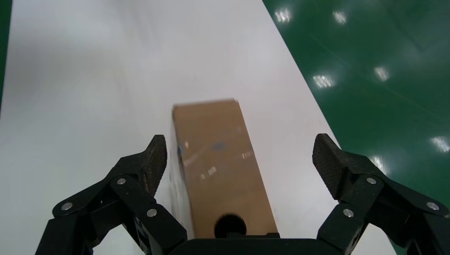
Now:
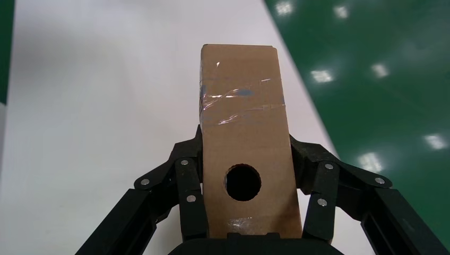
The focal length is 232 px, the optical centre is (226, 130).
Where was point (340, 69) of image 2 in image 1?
[342, 74]
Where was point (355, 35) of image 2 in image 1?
[354, 39]
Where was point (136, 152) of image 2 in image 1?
hidden
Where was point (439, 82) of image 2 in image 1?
[441, 84]
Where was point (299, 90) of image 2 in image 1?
[302, 95]
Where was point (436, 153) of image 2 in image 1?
[445, 155]
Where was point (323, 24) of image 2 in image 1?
[322, 29]
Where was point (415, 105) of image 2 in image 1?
[419, 107]
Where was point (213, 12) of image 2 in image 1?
[212, 20]
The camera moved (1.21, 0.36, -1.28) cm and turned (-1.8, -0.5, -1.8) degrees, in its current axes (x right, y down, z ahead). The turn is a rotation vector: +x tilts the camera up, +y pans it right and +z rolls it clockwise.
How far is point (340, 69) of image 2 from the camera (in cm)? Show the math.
Same point in image 1: (342, 74)
Lens distortion: small
Without the rotation = (342, 74) rotated by (1.8, 0.5, 1.8) degrees = (347, 70)
Disparity in x = 347 - 340 = 7 px, too small to triangulate
Depth ~ 57.5 cm
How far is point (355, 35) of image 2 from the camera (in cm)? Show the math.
Same point in image 1: (354, 39)
Lens distortion: small
Without the rotation = (354, 39) rotated by (1.8, 0.5, 1.8) degrees = (361, 34)
Disparity in x = 361 - 355 = 6 px, too small to triangulate
Depth ~ 63.5 cm
